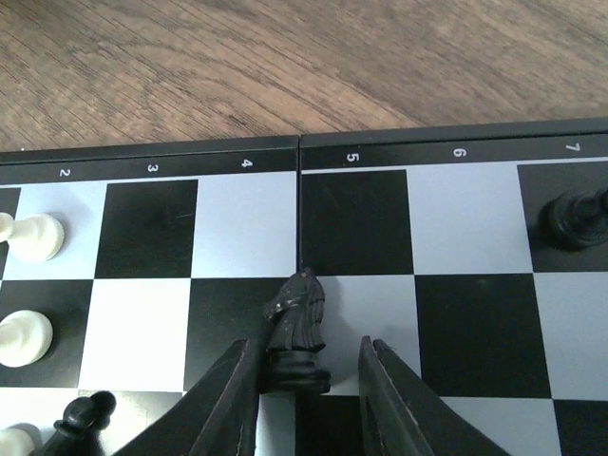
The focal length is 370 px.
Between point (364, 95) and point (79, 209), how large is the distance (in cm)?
10.7

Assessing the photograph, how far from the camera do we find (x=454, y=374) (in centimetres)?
9.6

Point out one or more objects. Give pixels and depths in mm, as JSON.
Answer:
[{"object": "board", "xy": [465, 218], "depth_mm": 105}, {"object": "black knight", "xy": [297, 318], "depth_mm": 94}]

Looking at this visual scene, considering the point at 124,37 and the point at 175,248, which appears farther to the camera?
the point at 124,37

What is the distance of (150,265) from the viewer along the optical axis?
11.3 cm

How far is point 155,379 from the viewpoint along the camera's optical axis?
104 mm

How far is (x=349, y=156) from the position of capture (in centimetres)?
11.4

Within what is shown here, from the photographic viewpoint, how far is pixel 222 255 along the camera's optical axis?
4.37 inches

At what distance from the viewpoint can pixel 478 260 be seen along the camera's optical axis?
0.102 meters

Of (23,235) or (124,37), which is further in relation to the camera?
(124,37)

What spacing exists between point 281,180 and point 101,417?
85 mm

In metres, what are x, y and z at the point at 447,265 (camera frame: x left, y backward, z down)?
(-0.040, -0.103, 0.010)

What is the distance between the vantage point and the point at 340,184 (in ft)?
0.369

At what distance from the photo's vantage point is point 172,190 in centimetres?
11.9

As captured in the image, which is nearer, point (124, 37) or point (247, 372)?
point (247, 372)

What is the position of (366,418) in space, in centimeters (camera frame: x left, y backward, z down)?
(-1.6, -9.3, 4.8)

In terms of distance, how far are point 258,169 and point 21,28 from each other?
14.2cm
